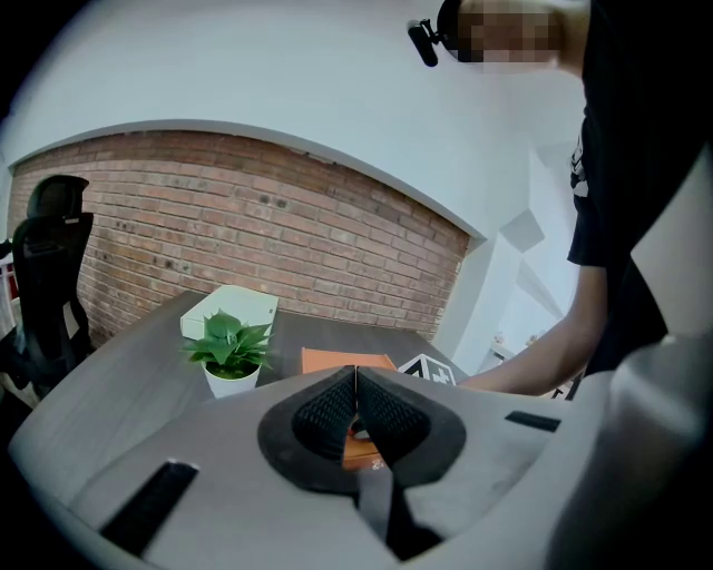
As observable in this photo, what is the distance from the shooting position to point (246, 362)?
0.26 m

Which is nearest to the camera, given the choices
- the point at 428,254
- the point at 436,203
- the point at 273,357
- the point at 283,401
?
the point at 283,401

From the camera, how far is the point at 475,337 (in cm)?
94.0

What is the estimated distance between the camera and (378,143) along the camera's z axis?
53.5 cm

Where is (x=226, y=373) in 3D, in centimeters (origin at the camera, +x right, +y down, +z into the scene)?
(-22.8, 15.5, 23.1)

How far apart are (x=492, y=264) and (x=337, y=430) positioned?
1.13 meters

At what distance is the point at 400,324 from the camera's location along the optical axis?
96.6 cm

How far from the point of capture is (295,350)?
500 mm

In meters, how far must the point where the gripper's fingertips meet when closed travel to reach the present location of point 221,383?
0.27

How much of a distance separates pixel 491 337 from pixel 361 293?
1045 mm

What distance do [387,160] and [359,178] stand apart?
0.531 feet

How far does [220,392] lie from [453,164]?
1135 mm

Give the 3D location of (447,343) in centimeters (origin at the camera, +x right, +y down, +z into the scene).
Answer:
(58.4, 37.8, 98.3)

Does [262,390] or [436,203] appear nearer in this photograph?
[262,390]

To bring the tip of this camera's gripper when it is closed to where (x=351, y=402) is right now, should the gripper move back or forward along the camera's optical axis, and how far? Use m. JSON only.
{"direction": "back", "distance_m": 0.019}

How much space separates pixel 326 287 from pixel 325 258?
0.441ft

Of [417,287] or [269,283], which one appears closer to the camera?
[269,283]

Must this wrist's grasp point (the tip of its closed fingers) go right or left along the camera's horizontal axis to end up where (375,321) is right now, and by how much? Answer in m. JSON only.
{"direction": "right", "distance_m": 0.096}

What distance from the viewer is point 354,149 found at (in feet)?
1.71

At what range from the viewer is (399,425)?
61 mm

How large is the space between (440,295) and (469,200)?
1.924 feet

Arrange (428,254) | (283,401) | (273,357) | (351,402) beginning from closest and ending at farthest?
(283,401) → (351,402) → (273,357) → (428,254)

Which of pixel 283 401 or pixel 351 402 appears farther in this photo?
pixel 351 402

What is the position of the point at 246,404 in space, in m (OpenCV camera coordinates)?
(-0.045, 0.049, 0.053)

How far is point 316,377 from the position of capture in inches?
3.28

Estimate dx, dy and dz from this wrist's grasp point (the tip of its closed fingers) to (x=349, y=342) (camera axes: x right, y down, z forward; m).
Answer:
(-0.039, 0.176, 0.543)

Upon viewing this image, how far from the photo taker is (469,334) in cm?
91.0
